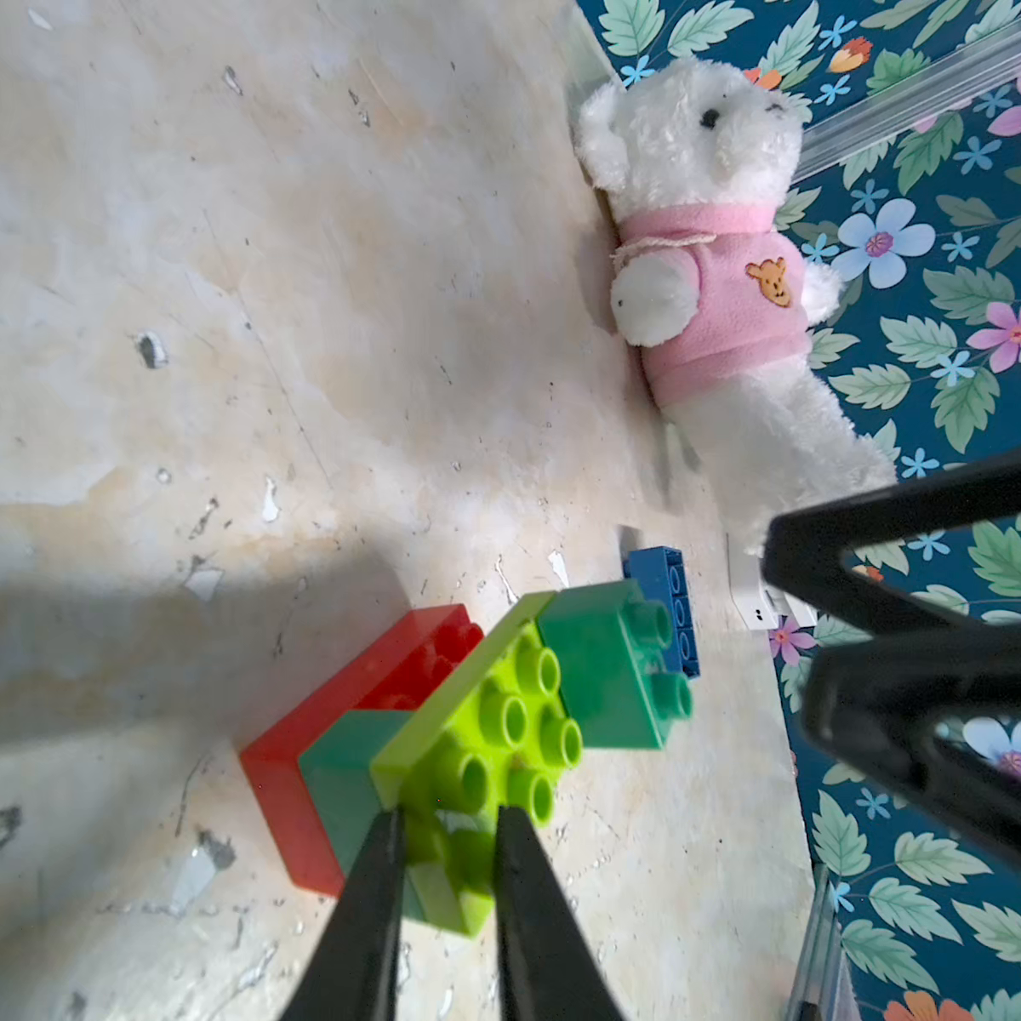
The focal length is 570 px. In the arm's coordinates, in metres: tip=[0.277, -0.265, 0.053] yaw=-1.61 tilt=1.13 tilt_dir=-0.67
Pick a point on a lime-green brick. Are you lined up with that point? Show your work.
Lime-green brick: pixel (487, 746)
Where the gripper would land if it went straight down: (304, 816)
Offset right in the picture ≈ -0.002 m
Offset up in the picture ≈ 0.014 m
Picture right, in the arm's axes = (cos(yaw), sin(yaw)) = (cos(-1.61), sin(-1.61)) = (-0.039, -0.999)
Picture up, in the arm's axes = (-sin(yaw), cos(yaw)) = (0.999, -0.039)
Move = offset right × picture right + offset up × picture up = -0.002 × (-0.039, -0.999) + 0.014 × (0.999, -0.039) = (0.014, 0.001) m
New position = tip + move = (0.277, -0.265) + (0.014, 0.001) = (0.291, -0.264) m
Length of the move = √(0.014² + 0.001²) = 0.014 m
Lined up (within 0.02 m)? 0.014 < 0.02, so yes
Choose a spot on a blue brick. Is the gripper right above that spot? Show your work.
Blue brick: pixel (651, 565)
Where the gripper would land if it went straight down: (304, 816)
Offset right in the picture ≈ 0.185 m
Offset up in the picture ≈ 0.087 m
Picture right, in the arm's axes = (cos(yaw), sin(yaw)) = (cos(-1.61), sin(-1.61)) = (-0.039, -0.999)
Picture up, in the arm's axes = (-sin(yaw), cos(yaw)) = (0.999, -0.039)
Move = offset right × picture right + offset up × picture up = 0.185 × (-0.039, -0.999) + 0.087 × (0.999, -0.039) = (0.080, -0.188) m
New position = tip + move = (0.277, -0.265) + (0.080, -0.188) = (0.357, -0.453) m
Length of the move = √(0.080² + (-0.188)²) = 0.204 m
Lined up (within 0.02 m)? 0.204 ≥ 0.02, so no
